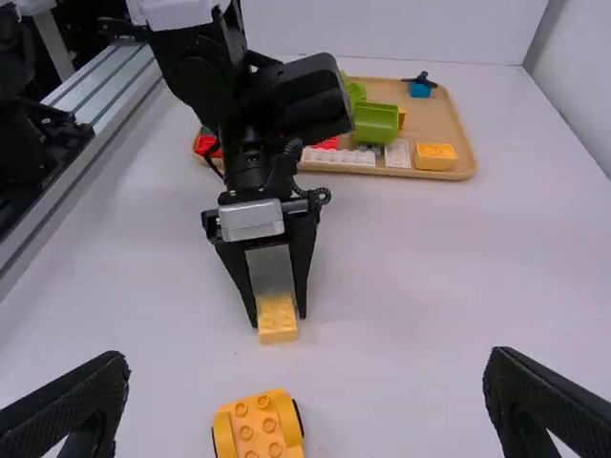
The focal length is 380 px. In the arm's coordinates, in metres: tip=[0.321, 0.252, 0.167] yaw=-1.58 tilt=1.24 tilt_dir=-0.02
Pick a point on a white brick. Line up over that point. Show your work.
White brick: pixel (339, 158)
Where the gripper would land: below the picture
Gap right in the picture ≈ 0.047 m
Gap up in the picture ≈ 0.369 m
Picture right, in the arm's axes = (cos(yaw), sin(yaw)) = (cos(-1.58), sin(-1.58)) = (-0.009, -1.000)
Picture up, in the arm's axes = (-sin(yaw), cos(yaw)) = (1.000, -0.009)
Move = gap right × picture right + gap up × picture up = 0.047 × (-0.009, -1.000) + 0.369 × (1.000, -0.009) = (0.369, -0.050) m
New position = tip + move = (0.321, 0.252) + (0.369, -0.050) = (0.690, 0.202) m
Distance to move = √(0.369² + (-0.050)²) = 0.372 m
Lined up already (within 0.02 m)? 0.372 ≥ 0.02, so no
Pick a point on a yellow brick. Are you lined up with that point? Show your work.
Yellow brick: pixel (435, 156)
Where the gripper would land: below the picture
Gap right in the picture ≈ 0.168 m
Gap up in the picture ≈ 0.362 m
Picture right, in the arm's axes = (cos(yaw), sin(yaw)) = (cos(-1.58), sin(-1.58)) = (-0.009, -1.000)
Picture up, in the arm's axes = (-sin(yaw), cos(yaw)) = (1.000, -0.009)
Move = gap right × picture right + gap up × picture up = 0.168 × (-0.009, -1.000) + 0.362 × (1.000, -0.009) = (0.360, -0.171) m
New position = tip + move = (0.321, 0.252) + (0.360, -0.171) = (0.681, 0.081) m
Distance to move = √(0.360² + (-0.171)²) = 0.399 m
Lined up (within 0.02 m)? 0.399 ≥ 0.02, so no
